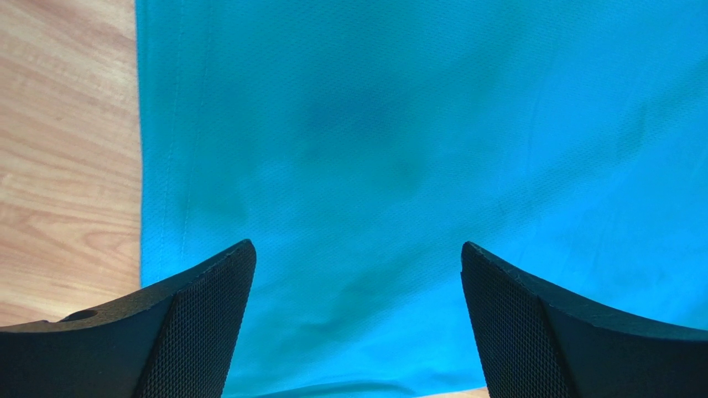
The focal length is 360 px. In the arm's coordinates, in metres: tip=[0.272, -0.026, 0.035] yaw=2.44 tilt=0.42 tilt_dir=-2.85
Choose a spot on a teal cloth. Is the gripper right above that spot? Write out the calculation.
Teal cloth: at (374, 131)
Going straight down, the gripper lands at: (343, 212)
Offset right in the image ≈ 0.014 m
Offset up in the image ≈ 0.041 m
Image right, in the arm's axes = (cos(yaw), sin(yaw)) = (cos(2.44), sin(2.44)) = (-0.764, 0.645)
Image up, in the arm's axes = (-sin(yaw), cos(yaw)) = (-0.645, -0.764)
Move = offset right × image right + offset up × image up = 0.014 × (-0.764, 0.645) + 0.041 × (-0.645, -0.764) = (-0.037, -0.022) m
Goal = tip + move = (0.272, -0.026) + (-0.037, -0.022) = (0.235, -0.048) m
Length of the move = √((-0.037)² + (-0.022)²) = 0.043 m
Lined up (within 0.02 m)? 0.043 ≥ 0.02, so no
